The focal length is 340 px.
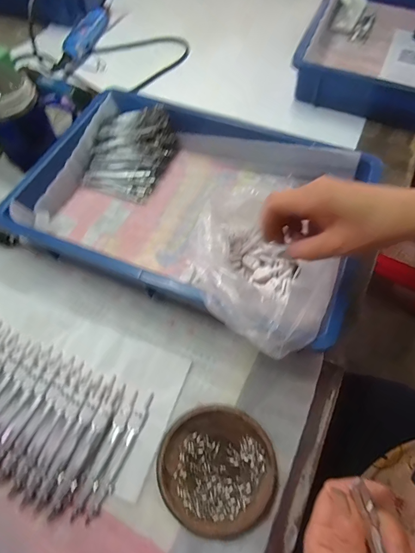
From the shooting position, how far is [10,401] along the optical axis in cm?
37.4

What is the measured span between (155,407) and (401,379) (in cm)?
103.2

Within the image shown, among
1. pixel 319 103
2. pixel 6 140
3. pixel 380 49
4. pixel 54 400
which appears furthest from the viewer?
pixel 380 49

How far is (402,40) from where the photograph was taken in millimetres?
700

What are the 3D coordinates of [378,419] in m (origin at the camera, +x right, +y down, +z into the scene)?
(0.283, 0.236, 0.565)

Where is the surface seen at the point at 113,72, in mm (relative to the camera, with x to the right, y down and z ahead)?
(-200, -434, 720)

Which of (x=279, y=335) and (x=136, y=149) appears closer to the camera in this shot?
(x=279, y=335)

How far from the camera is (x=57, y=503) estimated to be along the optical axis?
33.8 cm

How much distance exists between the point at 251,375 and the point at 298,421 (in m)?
0.067

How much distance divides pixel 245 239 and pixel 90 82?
0.503m

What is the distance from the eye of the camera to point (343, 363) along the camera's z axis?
3.749ft

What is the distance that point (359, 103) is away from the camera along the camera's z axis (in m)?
0.597

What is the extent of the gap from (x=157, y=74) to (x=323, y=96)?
1.145 feet

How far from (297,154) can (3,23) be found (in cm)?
78.8

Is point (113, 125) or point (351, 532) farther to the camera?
point (113, 125)

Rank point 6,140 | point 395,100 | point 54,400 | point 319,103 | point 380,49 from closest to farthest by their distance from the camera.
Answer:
point 54,400
point 6,140
point 395,100
point 319,103
point 380,49

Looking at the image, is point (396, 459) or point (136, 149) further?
point (136, 149)

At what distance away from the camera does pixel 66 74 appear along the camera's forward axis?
25.96 inches

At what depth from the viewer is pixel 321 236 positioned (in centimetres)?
28.9

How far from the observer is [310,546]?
0.833 ft

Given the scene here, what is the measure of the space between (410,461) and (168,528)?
285mm

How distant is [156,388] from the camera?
387mm

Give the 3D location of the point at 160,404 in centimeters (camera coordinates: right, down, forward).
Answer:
(-5.2, 14.3, 37.9)
